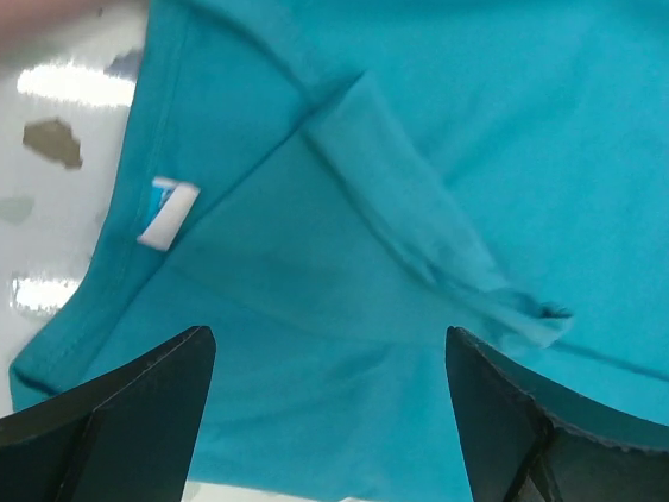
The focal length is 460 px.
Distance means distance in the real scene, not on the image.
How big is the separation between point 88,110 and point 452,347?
0.482 ft

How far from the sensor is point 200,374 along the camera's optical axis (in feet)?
0.446

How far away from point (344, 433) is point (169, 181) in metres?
0.143

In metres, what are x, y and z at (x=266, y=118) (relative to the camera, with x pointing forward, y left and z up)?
(0.182, 0.026, 0.051)

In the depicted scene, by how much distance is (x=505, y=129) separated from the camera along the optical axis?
21.2 centimetres

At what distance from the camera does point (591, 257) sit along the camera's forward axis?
247mm

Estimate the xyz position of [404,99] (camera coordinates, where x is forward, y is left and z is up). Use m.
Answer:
(0.195, -0.030, 0.064)

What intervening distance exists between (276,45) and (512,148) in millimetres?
118

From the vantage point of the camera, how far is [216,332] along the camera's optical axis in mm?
197

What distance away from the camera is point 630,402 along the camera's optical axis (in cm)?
28.8

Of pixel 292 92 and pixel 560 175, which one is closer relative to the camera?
pixel 292 92

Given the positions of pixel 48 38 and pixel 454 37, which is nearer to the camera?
pixel 48 38

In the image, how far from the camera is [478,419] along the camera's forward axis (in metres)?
0.109

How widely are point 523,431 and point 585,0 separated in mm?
205

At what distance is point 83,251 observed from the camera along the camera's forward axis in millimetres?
176

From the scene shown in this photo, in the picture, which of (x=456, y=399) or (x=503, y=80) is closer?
(x=456, y=399)

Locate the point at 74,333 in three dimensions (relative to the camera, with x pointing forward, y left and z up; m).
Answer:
(0.181, 0.100, -0.032)

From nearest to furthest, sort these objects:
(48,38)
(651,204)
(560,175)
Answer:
(48,38) → (560,175) → (651,204)

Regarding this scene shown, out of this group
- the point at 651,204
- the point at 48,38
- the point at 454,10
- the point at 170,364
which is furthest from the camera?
the point at 651,204

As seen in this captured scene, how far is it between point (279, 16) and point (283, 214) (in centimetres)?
7.4

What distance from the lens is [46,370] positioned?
180mm

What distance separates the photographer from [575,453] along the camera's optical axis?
63 millimetres

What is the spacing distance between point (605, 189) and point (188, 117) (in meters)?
0.208
